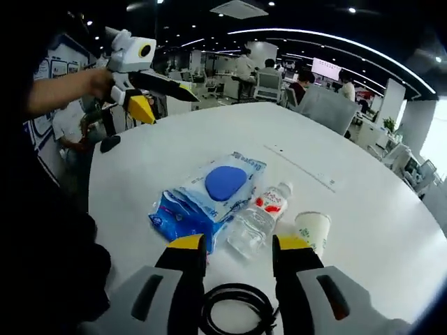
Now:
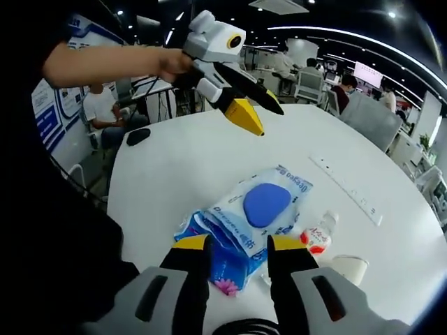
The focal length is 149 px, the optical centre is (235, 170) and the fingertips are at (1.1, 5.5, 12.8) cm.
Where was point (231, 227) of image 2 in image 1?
[195, 201]
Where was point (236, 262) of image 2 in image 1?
[202, 227]
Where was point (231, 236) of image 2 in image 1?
[197, 208]
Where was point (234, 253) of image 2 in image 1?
[199, 220]
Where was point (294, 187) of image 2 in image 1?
[249, 167]
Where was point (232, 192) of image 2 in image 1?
[194, 175]
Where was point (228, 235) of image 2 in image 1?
[194, 208]
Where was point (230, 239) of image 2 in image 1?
[196, 210]
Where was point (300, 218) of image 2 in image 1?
[257, 190]
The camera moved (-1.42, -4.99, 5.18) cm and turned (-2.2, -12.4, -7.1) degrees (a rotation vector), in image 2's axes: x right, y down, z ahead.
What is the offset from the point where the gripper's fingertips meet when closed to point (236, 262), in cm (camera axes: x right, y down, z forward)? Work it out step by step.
Same point in image 1: (202, 227)
Lens distortion: too large to triangulate
Depth ≈ 18.0 cm
Right of the camera ≈ 0.1 cm
Down from the camera ≈ 12.9 cm
Offset = (right, down, depth) - fingertips = (0.1, 12.9, 18.0) - (1.1, 5.5, 12.8) = (-1.0, 7.4, 5.2) cm
Between the fingers? no
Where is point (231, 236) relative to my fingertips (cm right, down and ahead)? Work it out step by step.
Same point in image 1: (197, 208)
Lens distortion: too large to triangulate
Depth ≈ 20.4 cm
Right of the camera ≈ -0.6 cm
Down from the camera ≈ 9.8 cm
Offset = (right, down, depth) - fingertips = (-0.6, 9.8, 20.4) - (1.1, 5.5, 12.8) = (-1.7, 4.3, 7.6) cm
Between the fingers? no
